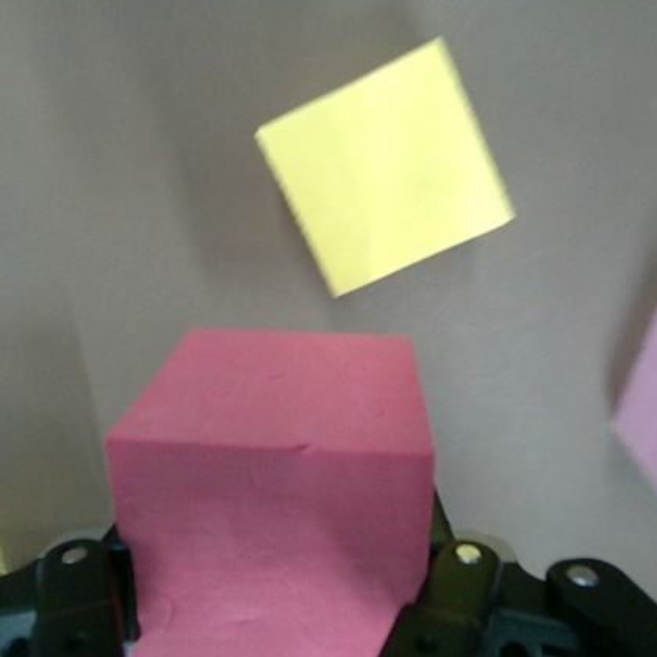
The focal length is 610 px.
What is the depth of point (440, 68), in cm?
18.0
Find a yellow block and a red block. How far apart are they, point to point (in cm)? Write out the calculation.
Yellow block: pixel (382, 166), depth ≈ 19.0 cm
Red block: pixel (271, 462), depth ≈ 10.8 cm
Difference across the image ≈ 7.4 cm
Depth difference = 19.0 - 10.8 = 8.2 cm
Straight-line distance = sqrt(difference across the image^2 + depth difference^2) = sqrt(7.4^2 + 8.2^2) = 11.0 cm
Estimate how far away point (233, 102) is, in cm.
24.5
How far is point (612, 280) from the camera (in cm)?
25.6
